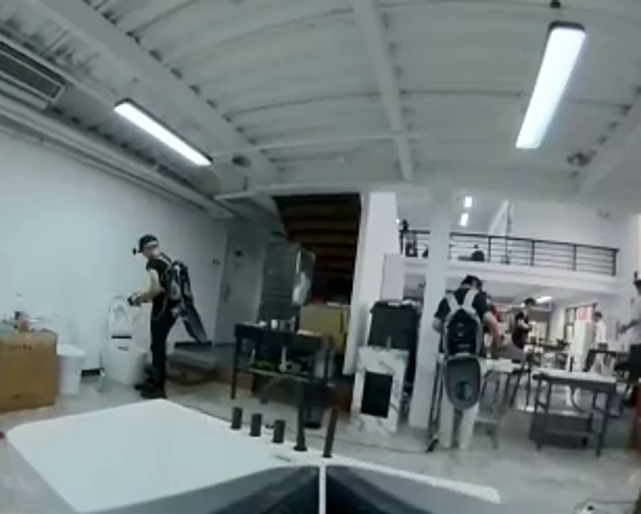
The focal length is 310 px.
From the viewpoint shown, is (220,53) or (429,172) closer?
(220,53)

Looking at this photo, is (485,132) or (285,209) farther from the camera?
(285,209)

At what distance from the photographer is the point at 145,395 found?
9.233 feet

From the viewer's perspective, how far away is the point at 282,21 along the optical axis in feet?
5.922

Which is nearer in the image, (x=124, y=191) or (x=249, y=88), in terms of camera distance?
(x=249, y=88)

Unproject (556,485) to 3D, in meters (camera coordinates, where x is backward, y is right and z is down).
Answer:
(-1.565, 1.700, 1.568)

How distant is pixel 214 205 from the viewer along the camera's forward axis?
14.584 ft

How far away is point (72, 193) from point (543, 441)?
557.9 cm

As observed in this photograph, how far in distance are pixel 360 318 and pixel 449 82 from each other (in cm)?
257.2

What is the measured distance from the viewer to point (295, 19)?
1783mm

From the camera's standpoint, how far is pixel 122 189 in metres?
3.576

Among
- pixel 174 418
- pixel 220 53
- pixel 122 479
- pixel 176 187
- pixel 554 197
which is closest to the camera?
pixel 122 479

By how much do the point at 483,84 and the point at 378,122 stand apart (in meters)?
0.979

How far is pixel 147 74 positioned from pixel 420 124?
2.248 meters

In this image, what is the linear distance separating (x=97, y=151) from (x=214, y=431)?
10.036ft

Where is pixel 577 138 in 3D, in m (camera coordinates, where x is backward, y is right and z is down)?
(-2.288, 2.210, -1.108)

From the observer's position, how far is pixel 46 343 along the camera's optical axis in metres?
2.078

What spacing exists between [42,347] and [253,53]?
2.779 m

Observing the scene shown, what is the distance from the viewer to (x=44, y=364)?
203.5 cm

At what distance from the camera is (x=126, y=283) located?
3.636m

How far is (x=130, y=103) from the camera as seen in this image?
217.3 centimetres

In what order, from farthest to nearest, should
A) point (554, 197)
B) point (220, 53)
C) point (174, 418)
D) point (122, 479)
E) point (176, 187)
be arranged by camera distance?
point (176, 187)
point (554, 197)
point (220, 53)
point (174, 418)
point (122, 479)

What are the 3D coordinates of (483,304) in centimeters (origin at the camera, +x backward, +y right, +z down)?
(-245.8, 136.7, 36.7)
